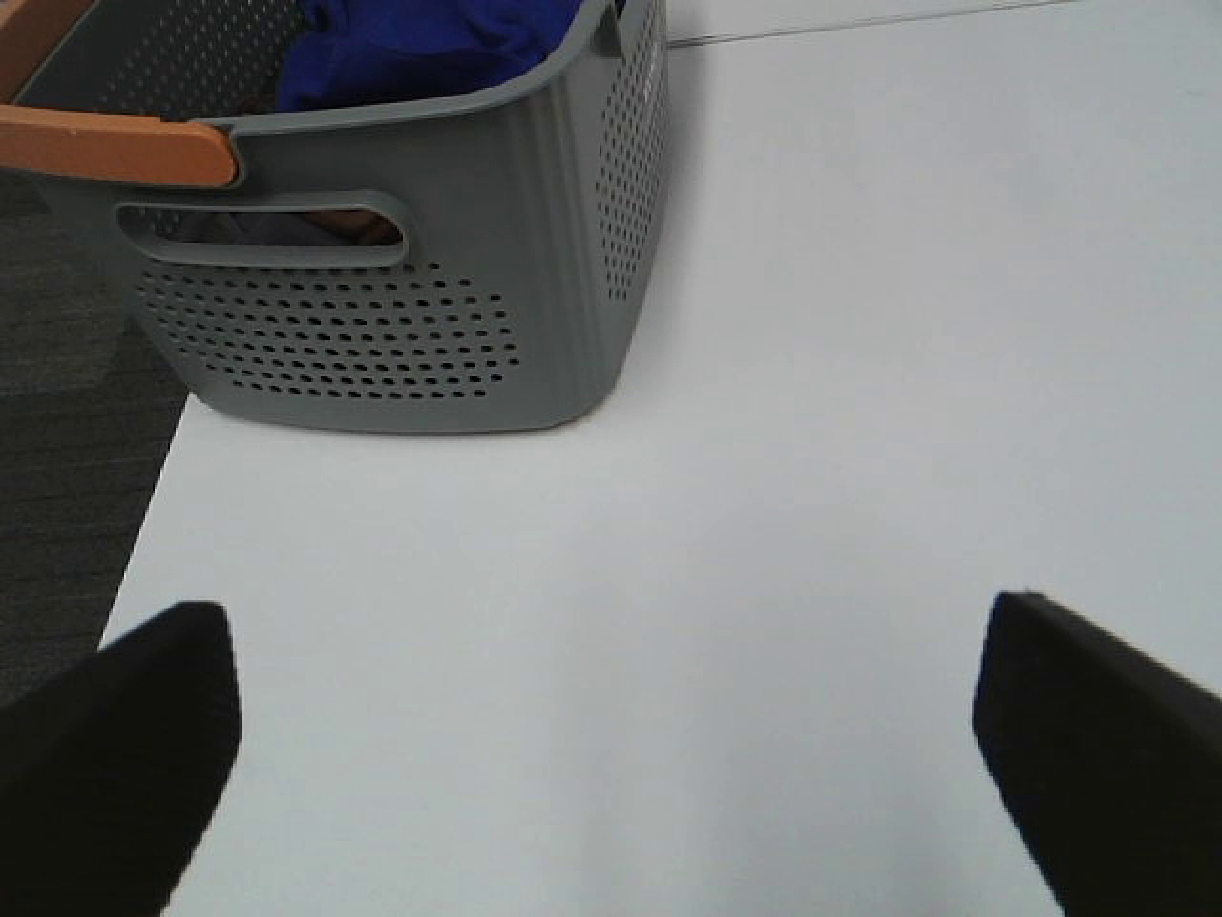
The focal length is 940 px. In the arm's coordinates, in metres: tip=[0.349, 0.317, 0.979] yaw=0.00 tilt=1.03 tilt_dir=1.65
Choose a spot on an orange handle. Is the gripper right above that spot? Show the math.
Orange handle: pixel (115, 144)
Where the gripper would land: below the picture
Offset right in the picture ≈ -0.182 m
Offset up in the picture ≈ 0.233 m
Picture right, in the arm's axes = (cos(yaw), sin(yaw)) = (cos(0.00), sin(0.00)) = (1.000, 0.000)
Picture up, in the arm's axes = (-sin(yaw), cos(yaw)) = (0.000, 1.000)
Move = offset right × picture right + offset up × picture up = -0.182 × (1.000, 0.000) + 0.233 × (0.000, 1.000) = (-0.182, 0.233) m
Target = tip + move = (0.349, 0.317) + (-0.182, 0.233) = (0.167, 0.550) m
Length of the move = √((-0.182)² + 0.233²) = 0.296 m
Lined up (within 0.02 m)? 0.296 ≥ 0.02, so no
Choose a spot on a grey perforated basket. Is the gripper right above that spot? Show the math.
Grey perforated basket: pixel (384, 287)
Where the gripper would land: below the picture
Offset right in the picture ≈ -0.107 m
Offset up in the picture ≈ 0.231 m
Picture right, in the arm's axes = (cos(yaw), sin(yaw)) = (cos(0.00), sin(0.00)) = (1.000, 0.000)
Picture up, in the arm's axes = (-sin(yaw), cos(yaw)) = (0.000, 1.000)
Move = offset right × picture right + offset up × picture up = -0.107 × (1.000, 0.000) + 0.231 × (0.000, 1.000) = (-0.107, 0.231) m
Target = tip + move = (0.349, 0.317) + (-0.107, 0.231) = (0.242, 0.548) m
Length of the move = √((-0.107)² + 0.231²) = 0.255 m
Lined up (within 0.02 m)? 0.255 ≥ 0.02, so no
